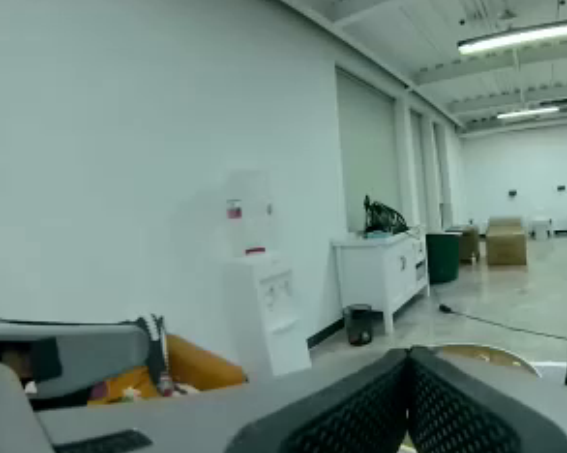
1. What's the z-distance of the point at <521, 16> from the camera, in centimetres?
180.5 centimetres.
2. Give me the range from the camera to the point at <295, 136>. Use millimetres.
2253 millimetres.
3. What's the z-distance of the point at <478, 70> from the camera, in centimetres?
285.7 centimetres.
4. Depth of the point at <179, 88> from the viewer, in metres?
1.640 metres.
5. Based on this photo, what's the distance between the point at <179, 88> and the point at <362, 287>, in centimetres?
189.7 centimetres.
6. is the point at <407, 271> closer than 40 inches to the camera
No.
